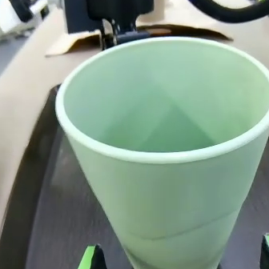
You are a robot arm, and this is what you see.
| depth to the point at (245, 156) | 8.6 centimeters. |
| Distance (the point at (57, 77), the point at (60, 169)) | 22.5 centimeters. |
| the point at (60, 169) depth from viewpoint | 30.8 centimeters. |
| the point at (34, 198) distance to camera | 27.5 centimeters. |
| the point at (57, 77) camera distance | 48.1 centimeters. |
| depth to the point at (226, 5) | 71.3 centimeters. |
| range to the point at (141, 19) | 60.7 centimeters. |
| range to the point at (93, 105) | 13.5 centimeters. |
